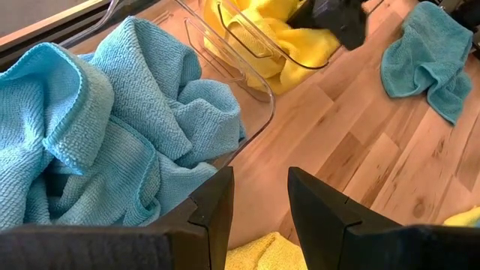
Question: Tell me the distance between the camera and the yellow towel seen at 271,253. Give it in cm. Answer in JSON.
Answer: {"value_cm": 24.9}

Question: To point the jaws dead-on at the yellow towel seen at 271,253, how much should they move horizontally and vertically in the gripper frame in cm? Answer in JSON. Positive means left and up.
Answer: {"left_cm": -2.0, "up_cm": -14.2}

